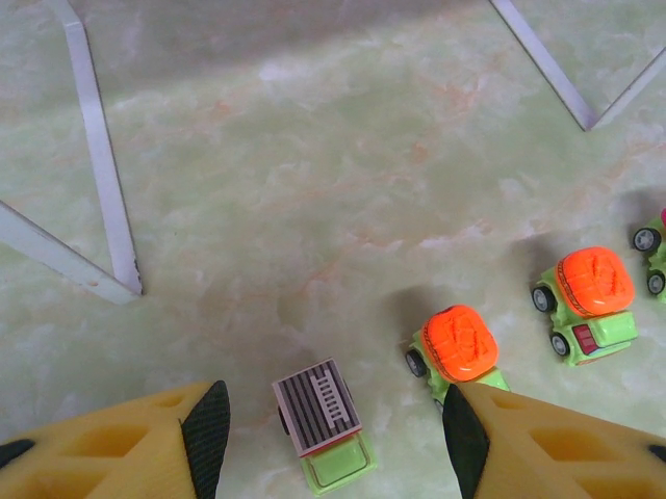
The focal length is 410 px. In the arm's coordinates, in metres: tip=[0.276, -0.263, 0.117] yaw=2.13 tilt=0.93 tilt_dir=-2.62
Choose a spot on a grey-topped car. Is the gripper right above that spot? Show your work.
Grey-topped car: at (317, 411)
Spot straight below the gripper: (330, 397)
Offset right in the image ≈ -0.005 m
Offset up in the image ≈ -0.005 m
Image right, in the arm's axes = (cos(yaw), sin(yaw)) = (cos(2.13), sin(2.13)) = (-0.531, 0.848)
Image up, in the arm's axes = (-sin(yaw), cos(yaw)) = (-0.848, -0.531)
Move = offset right × image right + offset up × image up = -0.005 × (-0.531, 0.848) + (-0.005) × (-0.848, -0.531) = (0.007, -0.002) m
Target = tip + move = (0.276, -0.263) + (0.007, -0.002) = (0.283, -0.265) m
Distance to move = √(0.007² + (-0.002)²) = 0.007 m
Lined up (within 0.02 m)? 0.007 < 0.02, so yes
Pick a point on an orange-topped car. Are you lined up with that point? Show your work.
Orange-topped car: at (460, 344)
Spot straight below the gripper: (330, 397)
Offset right in the image ≈ 0.052 m
Offset up in the image ≈ 0.021 m
Image right, in the arm's axes = (cos(yaw), sin(yaw)) = (cos(2.13), sin(2.13)) = (-0.531, 0.848)
Image up, in the arm's axes = (-sin(yaw), cos(yaw)) = (-0.848, -0.531)
Move = offset right × image right + offset up × image up = 0.052 × (-0.531, 0.848) + 0.021 × (-0.848, -0.531) = (-0.045, 0.033) m
Target = tip + move = (0.276, -0.263) + (-0.045, 0.033) = (0.231, -0.230) m
Distance to move = √((-0.045)² + 0.033²) = 0.056 m
Lined up (within 0.02 m)? 0.056 ≥ 0.02, so no
